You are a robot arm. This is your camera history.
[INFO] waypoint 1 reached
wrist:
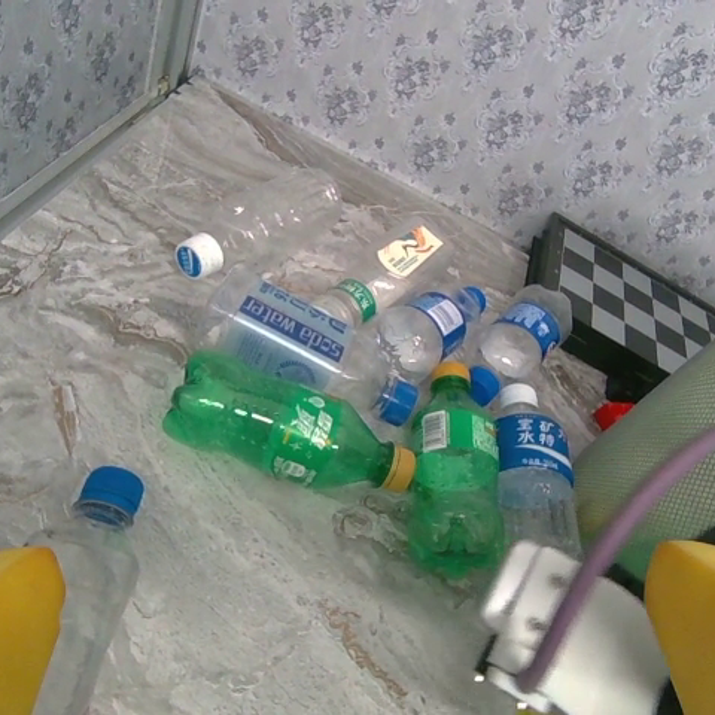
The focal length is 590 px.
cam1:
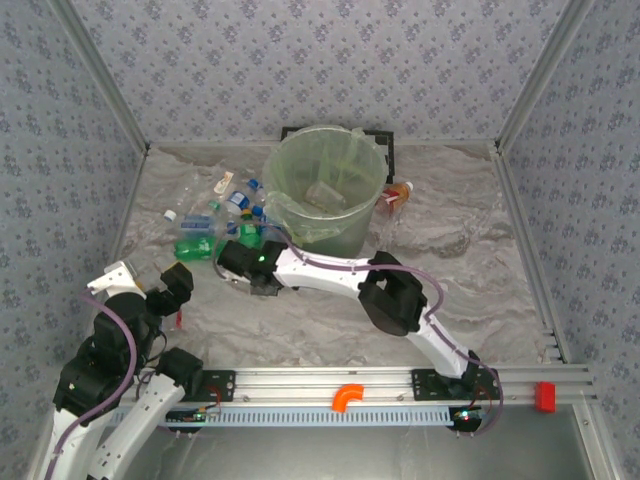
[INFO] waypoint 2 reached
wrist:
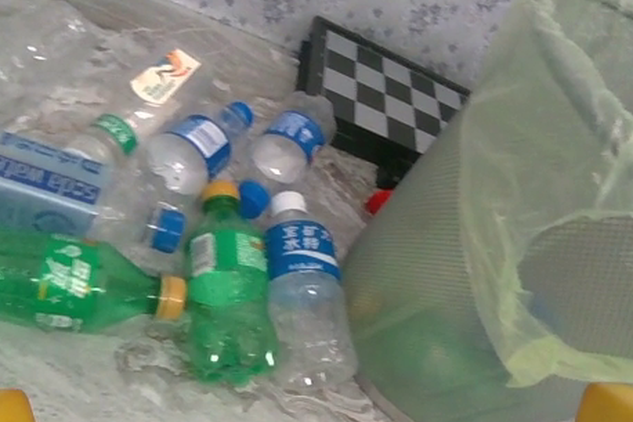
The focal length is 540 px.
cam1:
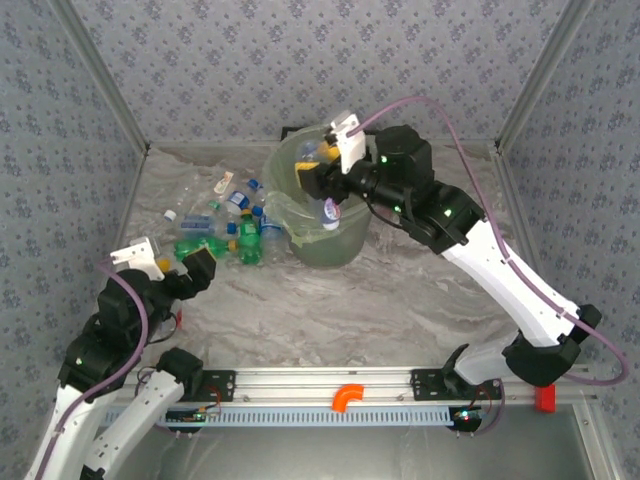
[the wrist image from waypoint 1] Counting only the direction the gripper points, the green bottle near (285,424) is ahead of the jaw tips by 23 cm.
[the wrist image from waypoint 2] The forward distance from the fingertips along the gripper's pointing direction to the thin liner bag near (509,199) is 18 cm.
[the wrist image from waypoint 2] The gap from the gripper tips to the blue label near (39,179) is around 32 cm.
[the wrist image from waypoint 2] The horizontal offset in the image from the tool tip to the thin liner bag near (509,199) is 10 cm to the right.
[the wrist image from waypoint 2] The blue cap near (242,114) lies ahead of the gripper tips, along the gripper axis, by 44 cm.
